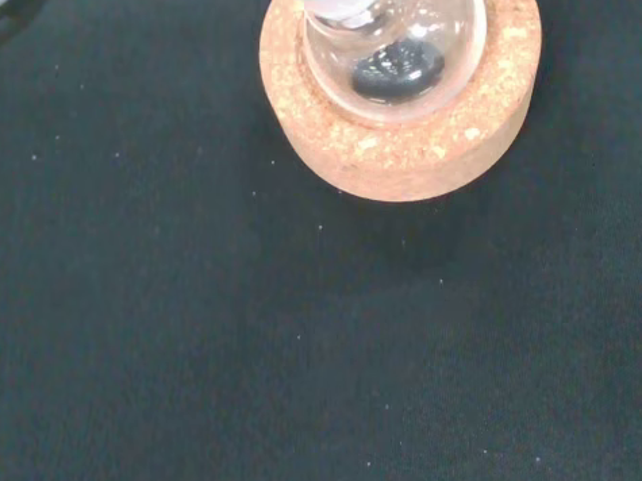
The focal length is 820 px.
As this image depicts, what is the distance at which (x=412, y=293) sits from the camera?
237 mm

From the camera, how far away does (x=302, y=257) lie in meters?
0.245

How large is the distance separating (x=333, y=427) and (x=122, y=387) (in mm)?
64

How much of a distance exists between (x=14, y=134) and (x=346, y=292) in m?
0.125

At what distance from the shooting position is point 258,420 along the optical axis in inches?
9.21

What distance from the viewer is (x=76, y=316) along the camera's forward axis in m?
0.251

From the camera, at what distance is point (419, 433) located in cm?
22.6

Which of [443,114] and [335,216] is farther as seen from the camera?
[335,216]

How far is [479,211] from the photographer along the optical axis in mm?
240

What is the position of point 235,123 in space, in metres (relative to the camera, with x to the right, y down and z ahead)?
(-0.027, -0.037, 0.261)

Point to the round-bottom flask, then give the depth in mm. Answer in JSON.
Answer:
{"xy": [393, 34], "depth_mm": 207}

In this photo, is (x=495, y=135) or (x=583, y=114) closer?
(x=495, y=135)

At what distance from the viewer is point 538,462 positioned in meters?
0.219

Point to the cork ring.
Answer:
(403,65)

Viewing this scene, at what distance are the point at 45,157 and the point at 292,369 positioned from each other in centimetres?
10.9

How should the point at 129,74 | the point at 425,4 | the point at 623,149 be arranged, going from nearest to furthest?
the point at 425,4 < the point at 623,149 < the point at 129,74

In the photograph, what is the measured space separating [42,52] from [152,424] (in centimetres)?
13.3

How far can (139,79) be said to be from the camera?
0.889 ft

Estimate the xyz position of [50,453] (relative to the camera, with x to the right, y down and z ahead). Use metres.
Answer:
(-0.078, 0.062, 0.241)
